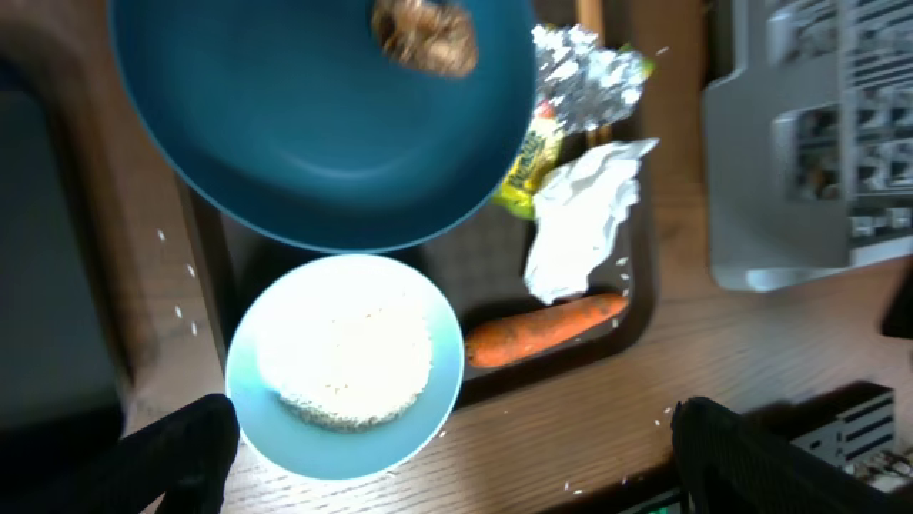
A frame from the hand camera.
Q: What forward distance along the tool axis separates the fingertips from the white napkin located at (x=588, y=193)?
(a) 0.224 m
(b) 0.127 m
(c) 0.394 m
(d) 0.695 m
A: a
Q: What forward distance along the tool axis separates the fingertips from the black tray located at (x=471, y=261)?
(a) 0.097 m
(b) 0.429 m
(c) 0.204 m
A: c
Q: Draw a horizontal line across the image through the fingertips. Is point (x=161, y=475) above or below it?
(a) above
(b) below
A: b
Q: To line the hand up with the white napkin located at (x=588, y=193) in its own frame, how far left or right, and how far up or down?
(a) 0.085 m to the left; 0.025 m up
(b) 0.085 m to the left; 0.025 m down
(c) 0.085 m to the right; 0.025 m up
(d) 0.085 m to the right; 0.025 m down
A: d
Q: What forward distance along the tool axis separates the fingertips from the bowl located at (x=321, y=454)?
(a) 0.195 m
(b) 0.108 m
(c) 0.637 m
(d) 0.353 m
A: b
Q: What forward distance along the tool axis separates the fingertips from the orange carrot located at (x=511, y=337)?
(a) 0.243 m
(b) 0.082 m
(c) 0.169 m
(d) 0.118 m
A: c
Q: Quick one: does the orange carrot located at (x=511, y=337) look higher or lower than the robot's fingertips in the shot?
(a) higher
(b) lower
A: a
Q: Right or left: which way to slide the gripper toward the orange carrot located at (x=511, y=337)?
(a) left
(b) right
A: b
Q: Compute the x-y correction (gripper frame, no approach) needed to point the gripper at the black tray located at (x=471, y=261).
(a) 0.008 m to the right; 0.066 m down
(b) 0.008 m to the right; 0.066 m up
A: a
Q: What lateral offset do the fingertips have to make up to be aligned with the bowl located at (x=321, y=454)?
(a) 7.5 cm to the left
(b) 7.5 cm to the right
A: a
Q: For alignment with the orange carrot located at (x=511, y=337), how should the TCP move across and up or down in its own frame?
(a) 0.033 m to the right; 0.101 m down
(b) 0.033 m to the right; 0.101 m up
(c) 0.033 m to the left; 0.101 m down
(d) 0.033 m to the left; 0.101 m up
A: a
